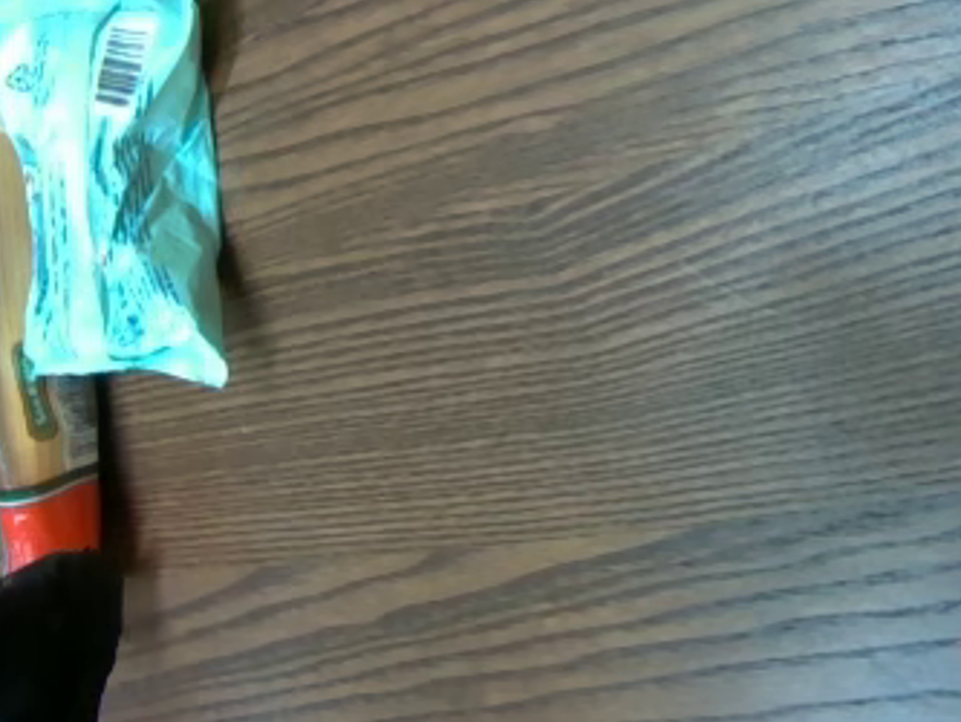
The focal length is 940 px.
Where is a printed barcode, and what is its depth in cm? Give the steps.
Position in the image: (128, 36)
Opposite edges: (114, 106), (131, 24)
Size in pixels = sqrt((131 - 114)^2 + (106 - 24)^2) = 84 px
Actual size: about 2.5 cm
Distance = focal length * actual size / size in pixels = 940 * 2.5 / 84 = 28.0 cm
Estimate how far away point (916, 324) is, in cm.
20.9
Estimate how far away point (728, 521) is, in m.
0.235
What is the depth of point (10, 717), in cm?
8.0
